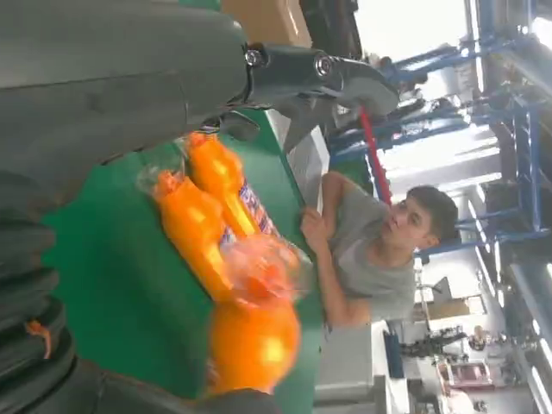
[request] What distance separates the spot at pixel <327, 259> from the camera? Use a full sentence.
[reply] The spot at pixel <327, 259> has a depth from the camera of 39.2 inches.
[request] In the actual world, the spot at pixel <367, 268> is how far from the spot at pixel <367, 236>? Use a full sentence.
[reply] The real-world distance between the spot at pixel <367, 268> and the spot at pixel <367, 236> is approximately 3.6 inches.
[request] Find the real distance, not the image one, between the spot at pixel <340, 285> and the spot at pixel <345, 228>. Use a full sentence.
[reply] A string stretched from the spot at pixel <340, 285> to the spot at pixel <345, 228> would measure 6.9 inches.
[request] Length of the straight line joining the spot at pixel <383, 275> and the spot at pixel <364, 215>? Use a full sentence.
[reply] From the spot at pixel <383, 275> to the spot at pixel <364, 215> it is 7.6 inches.
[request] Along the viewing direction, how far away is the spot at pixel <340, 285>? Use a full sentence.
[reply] The spot at pixel <340, 285> lies at roughly 40.9 inches from the camera.
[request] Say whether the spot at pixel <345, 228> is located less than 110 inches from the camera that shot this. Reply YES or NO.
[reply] YES
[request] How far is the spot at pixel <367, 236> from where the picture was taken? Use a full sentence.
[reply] The spot at pixel <367, 236> lies at roughly 41.8 inches from the camera.
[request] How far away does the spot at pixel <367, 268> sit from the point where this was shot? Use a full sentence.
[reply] Along the camera's viewing axis, the spot at pixel <367, 268> is 40.6 inches out.
